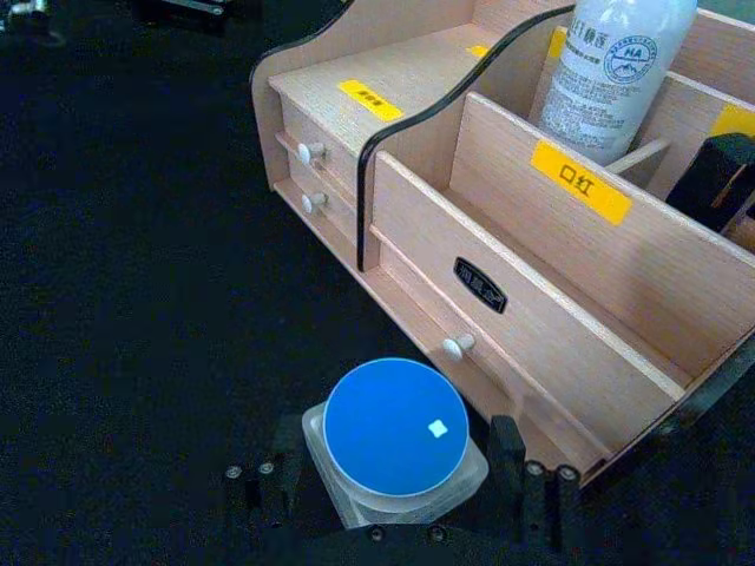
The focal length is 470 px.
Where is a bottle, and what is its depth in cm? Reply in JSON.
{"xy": [622, 44], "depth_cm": 17.8}
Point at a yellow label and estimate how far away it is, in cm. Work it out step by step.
Pixel: (559, 168)
Opposite edges: (535, 149), (625, 214)
Size in pixels = √((625 − 535)² + (214 − 149)²) = 111 px
Physical size ≈ 4.9 cm
Depth = focal length × physical size ÷ size in pixels = 470 × 4.9 ÷ 111 = 20.7 cm
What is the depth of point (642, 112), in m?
0.202
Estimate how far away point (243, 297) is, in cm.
27.8
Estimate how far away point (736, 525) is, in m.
0.203
